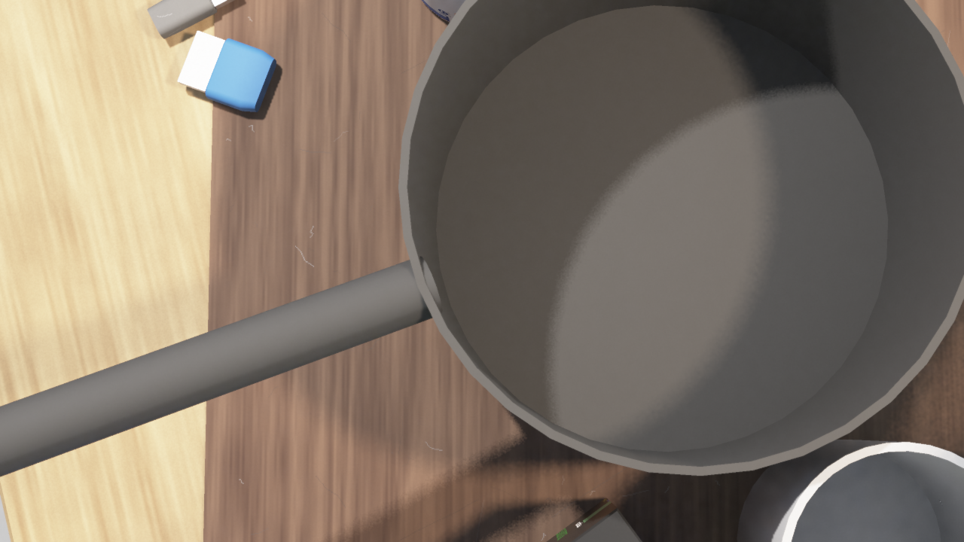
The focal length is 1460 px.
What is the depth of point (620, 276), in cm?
60.5
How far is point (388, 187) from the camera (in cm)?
61.6
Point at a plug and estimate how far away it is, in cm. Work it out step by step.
Position in the image: (228, 71)
Edges: (187, 56), (267, 86)
Size in pixels = √((267 - 187)² + (86 - 56)²) = 85 px
Actual size ≈ 3.7 cm
Distance from the camera = focal length × actual size / size in pixels = 1460 × 3.7 / 85 = 63.6 cm
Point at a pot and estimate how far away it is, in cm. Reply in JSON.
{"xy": [635, 234], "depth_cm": 60.7}
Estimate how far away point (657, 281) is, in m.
0.60
